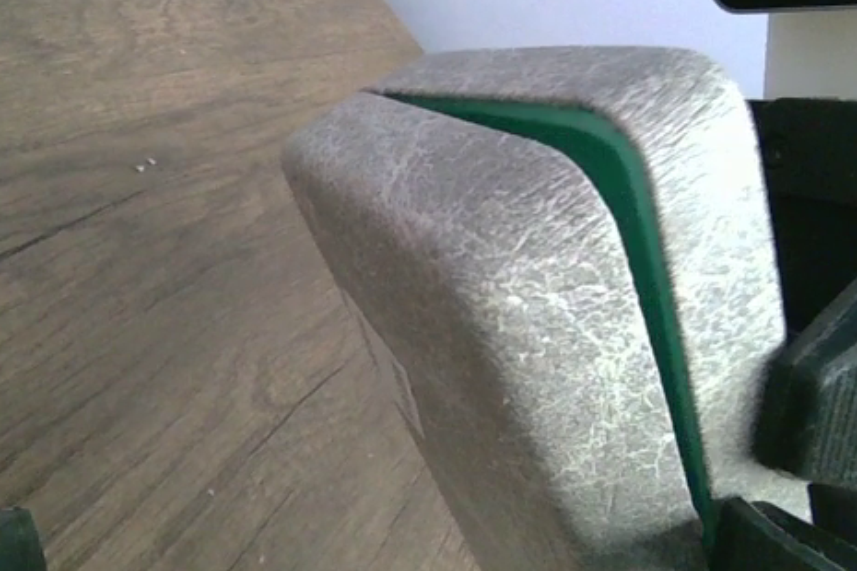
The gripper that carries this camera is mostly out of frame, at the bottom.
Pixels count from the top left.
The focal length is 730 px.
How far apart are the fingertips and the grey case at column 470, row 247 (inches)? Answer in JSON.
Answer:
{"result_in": 1.8}
